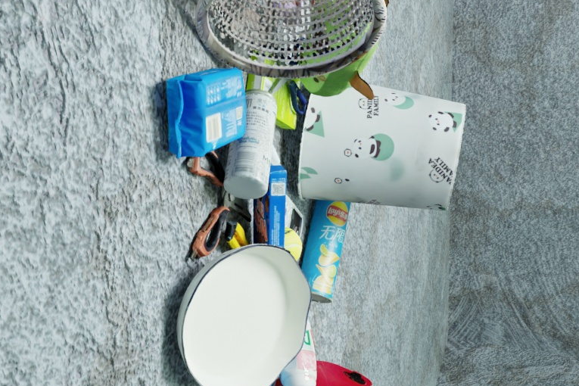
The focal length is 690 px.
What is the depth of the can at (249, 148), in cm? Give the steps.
Edge pixels: (262, 91), (242, 198)
True size across the line of sight ~ 14.7 cm
Size in the image = sqrt((262 - 242)**2 + (198 - 91)**2) = 109 px
Depth = focal length * true size / size in the image = 690 * 14.7 / 109 = 93.1 cm
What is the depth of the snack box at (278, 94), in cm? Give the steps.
Edge pixels: (248, 73), (295, 128)
True size across the line of sight ~ 11.1 cm
Size in the image = sqrt((295 - 248)**2 + (128 - 73)**2) = 72 px
Depth = focal length * true size / size in the image = 690 * 11.1 / 72 = 106.4 cm
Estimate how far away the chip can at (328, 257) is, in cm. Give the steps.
Edge pixels: (332, 201), (314, 300)
True size across the line of sight ~ 18.8 cm
Size in the image = sqrt((332 - 314)**2 + (300 - 201)**2) = 101 px
Depth = focal length * true size / size in the image = 690 * 18.8 / 101 = 128.4 cm
